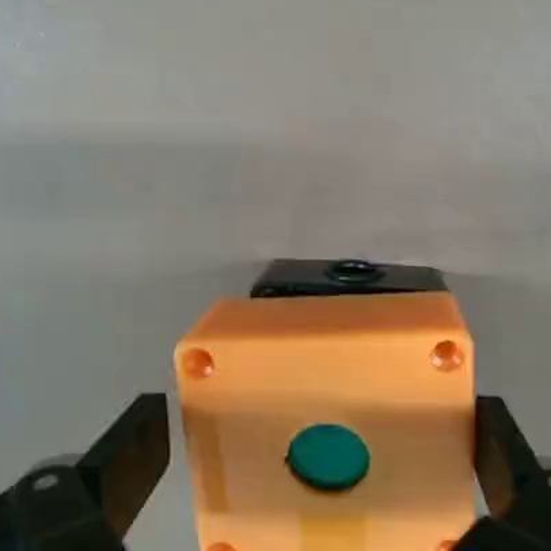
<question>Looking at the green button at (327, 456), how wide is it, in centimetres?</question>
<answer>2</answer>
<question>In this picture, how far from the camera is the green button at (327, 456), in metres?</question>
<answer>0.13</answer>
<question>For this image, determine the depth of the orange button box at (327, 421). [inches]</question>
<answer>5</answer>
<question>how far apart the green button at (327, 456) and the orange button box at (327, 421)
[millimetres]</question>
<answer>10</answer>
